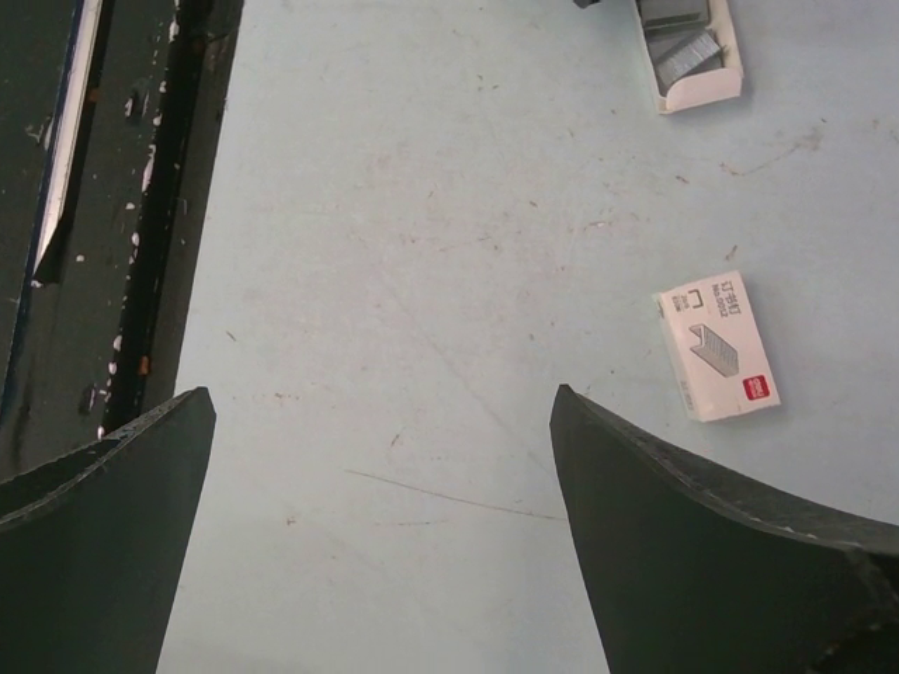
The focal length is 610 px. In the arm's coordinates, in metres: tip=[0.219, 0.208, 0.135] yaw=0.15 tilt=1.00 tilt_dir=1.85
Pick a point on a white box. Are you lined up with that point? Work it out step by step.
White box: pixel (710, 326)
Going straight down, the gripper lands at: (436, 399)
Gap right in the picture ≈ 0.110 m
Gap up in the picture ≈ 0.029 m
Picture right, in the arm's axes = (cos(yaw), sin(yaw)) = (cos(0.15), sin(0.15)) = (0.989, 0.149)
Picture up, in the arm's axes = (-sin(yaw), cos(yaw)) = (-0.149, 0.989)
Move = gap right * picture right + gap up * picture up = 0.110 * (0.989, 0.149) + 0.029 * (-0.149, 0.989) = (0.104, 0.045) m
Target = tip + move = (0.219, 0.208) + (0.104, 0.045) = (0.323, 0.253) m
Distance to move = sqrt(0.104^2 + 0.045^2) = 0.113 m
Lined up (within 0.02 m)? 0.113 >= 0.02, so no
